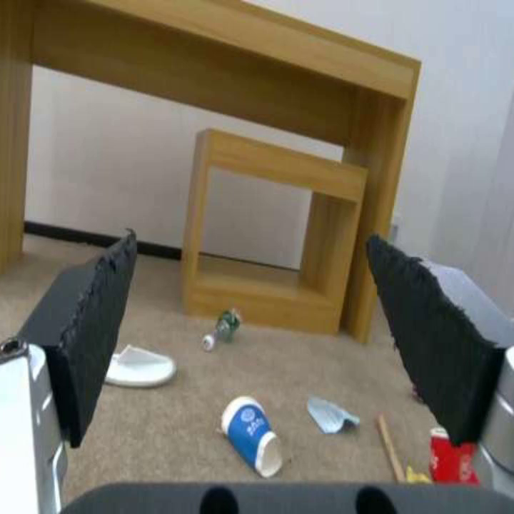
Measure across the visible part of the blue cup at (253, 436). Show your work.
True size ≈ 7.6 cm
Endpoints: (235, 448), (270, 426)
Size in pixels = √((270 − 235)² + (448 − 426)²) = 41 px
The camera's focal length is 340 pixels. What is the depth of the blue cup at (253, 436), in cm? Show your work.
Depth = focal length × true size ÷ size in pixels = 340 × 7.6 ÷ 41 = 63.0 cm
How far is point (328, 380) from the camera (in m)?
0.995
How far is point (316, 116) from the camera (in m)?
1.478
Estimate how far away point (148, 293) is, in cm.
128.9
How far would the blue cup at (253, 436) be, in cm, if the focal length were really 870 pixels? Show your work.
Depth = focal length × true size ÷ size in pixels = 870 × 7.6 ÷ 41 = 161.3 cm
